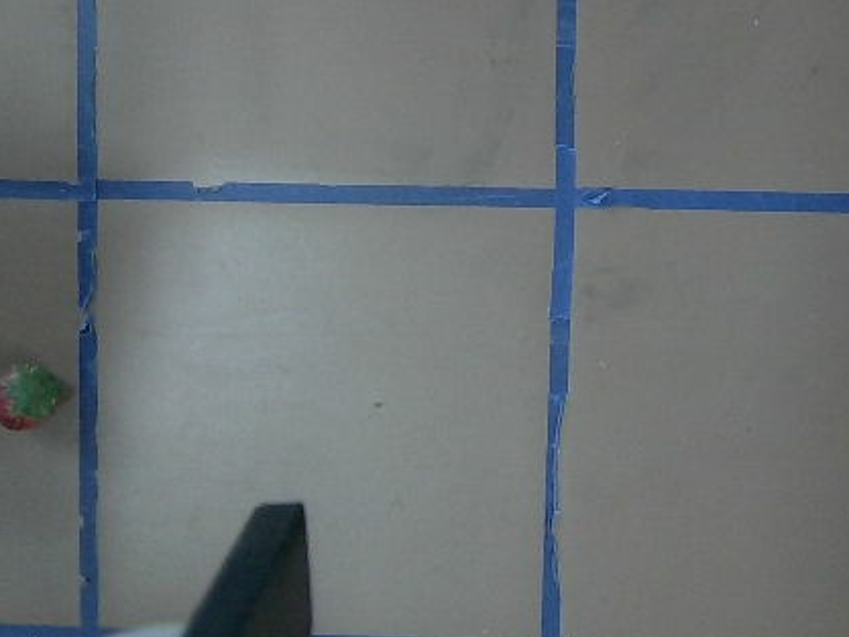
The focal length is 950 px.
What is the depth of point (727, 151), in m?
0.474
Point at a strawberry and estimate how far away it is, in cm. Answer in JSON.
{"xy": [29, 391], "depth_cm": 46.2}
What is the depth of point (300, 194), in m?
0.480
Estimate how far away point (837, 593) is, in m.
0.488
